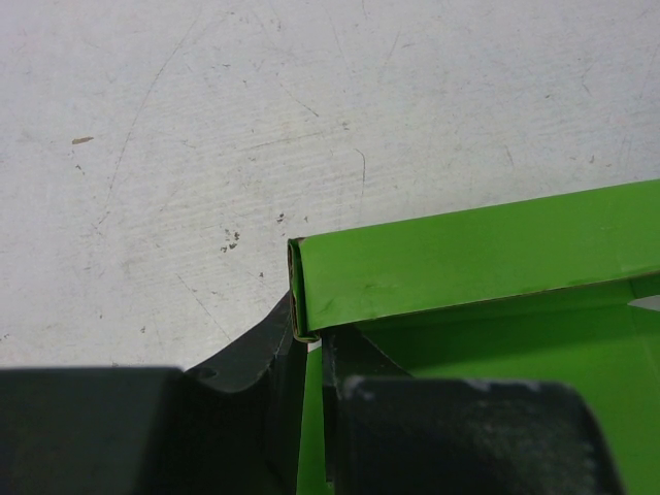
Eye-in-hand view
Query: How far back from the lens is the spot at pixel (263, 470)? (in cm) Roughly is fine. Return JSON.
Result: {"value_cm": 6}
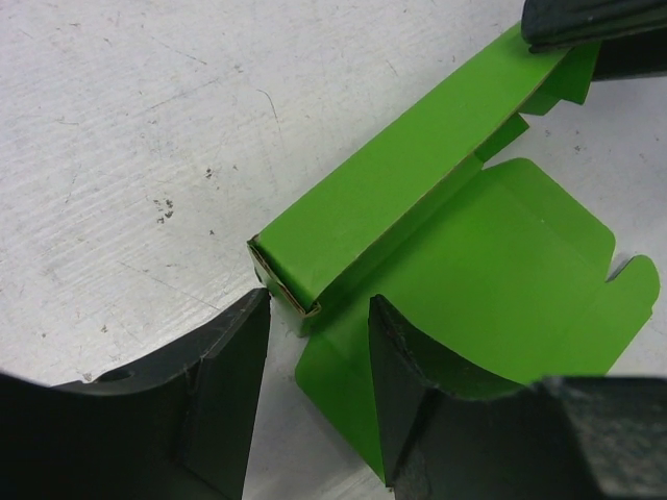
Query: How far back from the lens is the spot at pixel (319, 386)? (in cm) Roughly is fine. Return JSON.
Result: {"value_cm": 17}
